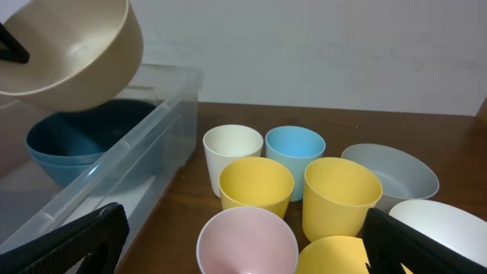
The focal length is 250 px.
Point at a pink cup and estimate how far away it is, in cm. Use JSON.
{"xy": [247, 243], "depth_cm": 23.0}
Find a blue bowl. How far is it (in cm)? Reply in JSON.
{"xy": [70, 139], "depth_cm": 36.0}
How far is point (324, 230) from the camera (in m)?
0.250
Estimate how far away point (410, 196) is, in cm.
34.8
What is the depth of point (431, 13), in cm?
48.5
